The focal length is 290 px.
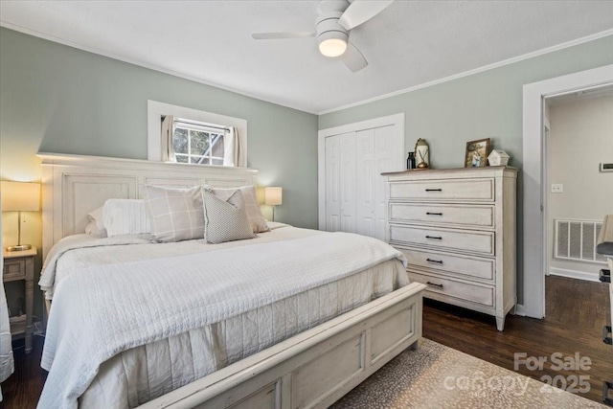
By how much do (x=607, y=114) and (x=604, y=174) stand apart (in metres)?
0.76

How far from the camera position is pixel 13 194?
2.07 metres

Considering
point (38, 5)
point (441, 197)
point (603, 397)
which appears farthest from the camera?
point (441, 197)

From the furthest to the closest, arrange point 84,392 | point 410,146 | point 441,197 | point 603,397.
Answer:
point 410,146 > point 441,197 > point 603,397 > point 84,392

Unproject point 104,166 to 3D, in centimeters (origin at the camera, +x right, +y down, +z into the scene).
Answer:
(-180, -34, 258)

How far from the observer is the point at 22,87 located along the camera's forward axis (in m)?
2.27

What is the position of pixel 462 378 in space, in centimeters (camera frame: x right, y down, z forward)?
(96, 108, 178)

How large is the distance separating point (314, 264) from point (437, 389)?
42.3 inches

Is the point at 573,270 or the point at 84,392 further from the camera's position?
the point at 573,270

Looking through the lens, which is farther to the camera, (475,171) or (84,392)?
(475,171)

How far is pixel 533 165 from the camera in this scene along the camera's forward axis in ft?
8.72

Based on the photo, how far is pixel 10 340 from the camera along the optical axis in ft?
5.26

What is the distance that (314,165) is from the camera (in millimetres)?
4551

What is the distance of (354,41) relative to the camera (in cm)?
239

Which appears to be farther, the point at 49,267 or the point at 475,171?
the point at 475,171

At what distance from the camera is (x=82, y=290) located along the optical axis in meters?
1.05

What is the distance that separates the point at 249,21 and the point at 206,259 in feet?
5.80

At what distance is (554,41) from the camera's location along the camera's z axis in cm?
245

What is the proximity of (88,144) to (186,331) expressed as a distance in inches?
94.1

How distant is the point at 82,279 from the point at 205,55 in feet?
7.36

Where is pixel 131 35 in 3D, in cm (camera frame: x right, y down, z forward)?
(-141, -136, 233)

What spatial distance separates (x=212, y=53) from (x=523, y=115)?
2945mm

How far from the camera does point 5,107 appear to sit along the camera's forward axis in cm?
221
